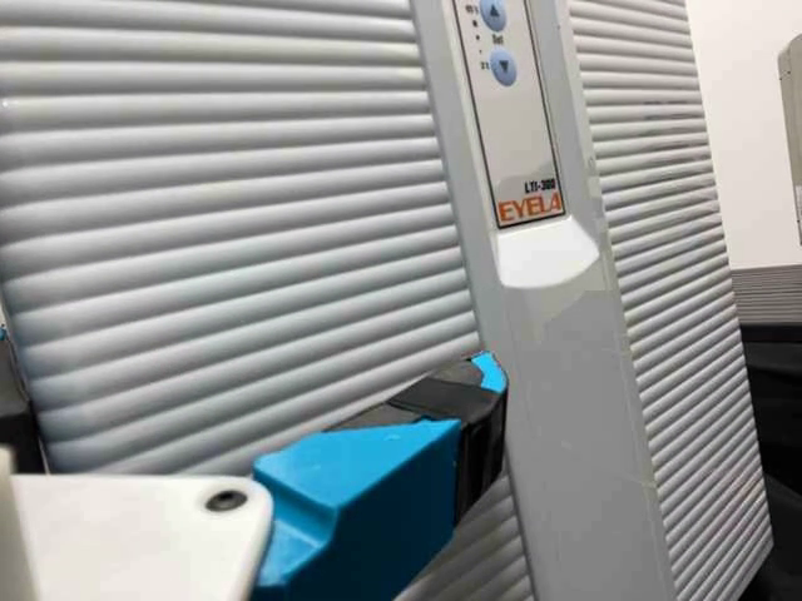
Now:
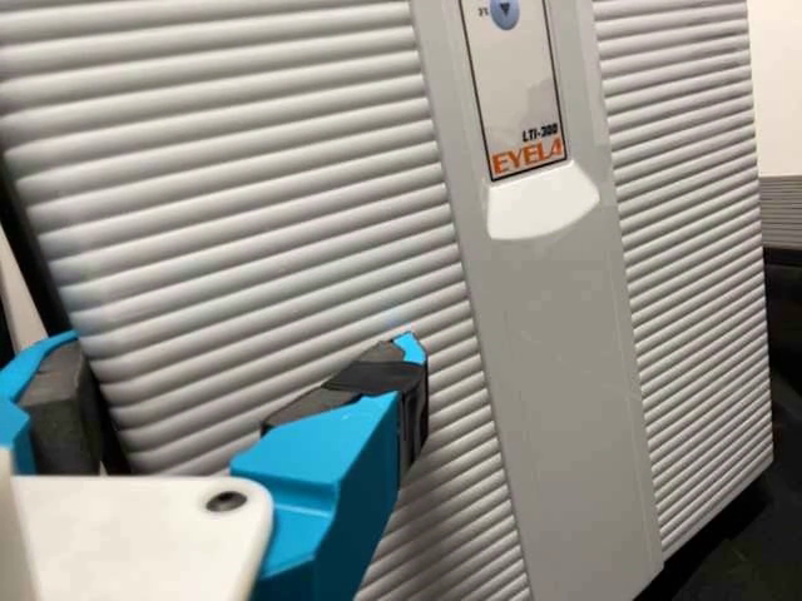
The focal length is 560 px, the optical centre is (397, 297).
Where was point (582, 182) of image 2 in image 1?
[581, 236]
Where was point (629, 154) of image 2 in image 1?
[621, 216]
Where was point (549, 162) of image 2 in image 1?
[550, 215]
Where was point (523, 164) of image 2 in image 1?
[526, 215]
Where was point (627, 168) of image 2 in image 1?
[620, 228]
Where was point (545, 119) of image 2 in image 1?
[544, 174]
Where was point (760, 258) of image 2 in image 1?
[737, 328]
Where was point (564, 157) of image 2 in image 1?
[563, 212]
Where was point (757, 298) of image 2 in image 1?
[739, 369]
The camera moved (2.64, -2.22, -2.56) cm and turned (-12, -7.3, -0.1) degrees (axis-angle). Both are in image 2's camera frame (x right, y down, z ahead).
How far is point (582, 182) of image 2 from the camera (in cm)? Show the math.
Match in image 1: (581, 236)
Lens distortion: small
Without the rotation = (581, 236) rotated by (12, 7.3, 0.1) degrees = (676, 106)
Disparity in x = 676 - 582 = 94 px
Pixels from centre = 676 - 397 = 279 px
Depth = (focal length * move right - pixels from centre * move ahead) / disparity = (560 * 2.64 - 279 * (-2.56)) / 94 = (1478.4 - (-714.24)) / 94 = 2192.64 / 94 = 23.3 cm
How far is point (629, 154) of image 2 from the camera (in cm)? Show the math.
Match in image 1: (621, 216)
Lens distortion: small
Without the rotation = (621, 216) rotated by (12, 7.3, 0.1) degrees = (725, 81)
Disparity in x = 725 - 629 = 96 px
Pixels from centre = 725 - 397 = 328 px
Depth = (focal length * move right - pixels from centre * move ahead) / disparity = (560 * 2.64 - 328 * (-2.56)) / 96 = (1478.4 - (-839.68)) / 96 = 2318.08 / 96 = 24.1 cm
